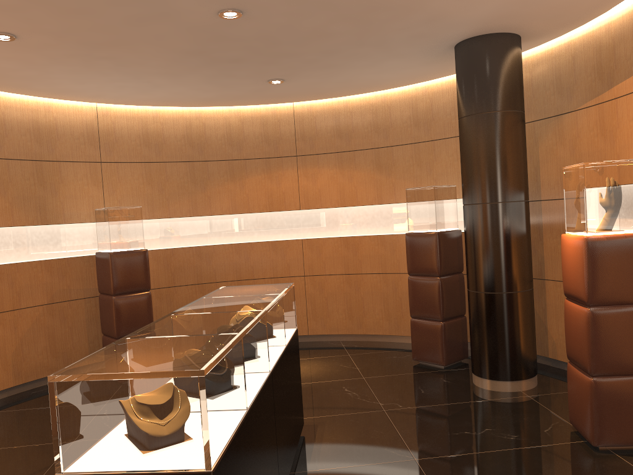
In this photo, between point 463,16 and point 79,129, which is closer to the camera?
point 463,16

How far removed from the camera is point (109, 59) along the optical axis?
5.04m

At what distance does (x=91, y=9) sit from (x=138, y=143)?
11.0 feet

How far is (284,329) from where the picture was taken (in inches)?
151

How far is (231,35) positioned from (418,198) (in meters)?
2.69

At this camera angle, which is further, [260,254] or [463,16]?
[260,254]

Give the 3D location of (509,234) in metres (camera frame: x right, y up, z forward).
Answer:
(1.78, 0.03, 5.05)

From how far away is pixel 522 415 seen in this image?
14.9 feet

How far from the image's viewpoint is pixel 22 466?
4.18m

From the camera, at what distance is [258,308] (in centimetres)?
329

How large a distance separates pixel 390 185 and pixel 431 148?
722 mm

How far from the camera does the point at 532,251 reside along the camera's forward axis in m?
5.89

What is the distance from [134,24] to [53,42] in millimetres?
808

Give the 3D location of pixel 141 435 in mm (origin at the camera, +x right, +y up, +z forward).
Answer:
(-645, -727, 2018)

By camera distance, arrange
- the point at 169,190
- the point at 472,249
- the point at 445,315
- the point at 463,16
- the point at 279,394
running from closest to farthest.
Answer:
the point at 279,394, the point at 463,16, the point at 472,249, the point at 445,315, the point at 169,190

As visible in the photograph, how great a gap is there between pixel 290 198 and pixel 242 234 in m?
0.83

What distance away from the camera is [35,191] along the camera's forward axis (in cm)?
629

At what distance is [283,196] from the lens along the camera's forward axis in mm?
7603

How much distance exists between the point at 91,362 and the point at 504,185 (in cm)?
399

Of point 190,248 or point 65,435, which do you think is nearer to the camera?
point 65,435

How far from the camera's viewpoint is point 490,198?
5074mm

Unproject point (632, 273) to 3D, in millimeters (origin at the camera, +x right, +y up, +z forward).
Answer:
(2132, -240, 3704)

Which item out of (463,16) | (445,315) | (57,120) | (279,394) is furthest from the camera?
(57,120)
